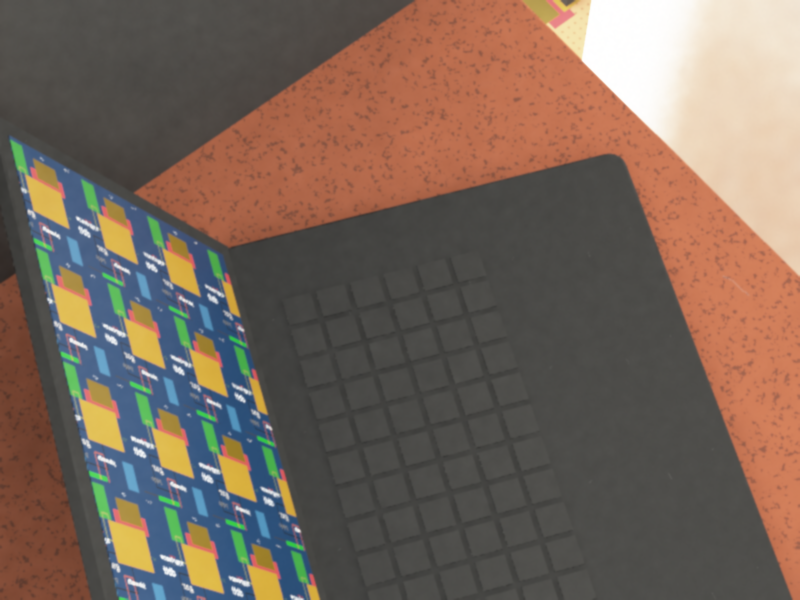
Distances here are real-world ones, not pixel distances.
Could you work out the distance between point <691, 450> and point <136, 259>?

306 millimeters

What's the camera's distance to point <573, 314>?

1139 millimeters

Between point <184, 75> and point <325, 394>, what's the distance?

186 millimeters

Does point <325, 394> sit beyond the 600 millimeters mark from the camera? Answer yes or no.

Yes

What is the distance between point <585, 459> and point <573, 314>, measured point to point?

84 millimeters

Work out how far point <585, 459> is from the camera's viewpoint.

1102 millimeters

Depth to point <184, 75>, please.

1124 millimeters

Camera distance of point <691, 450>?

1105 millimeters

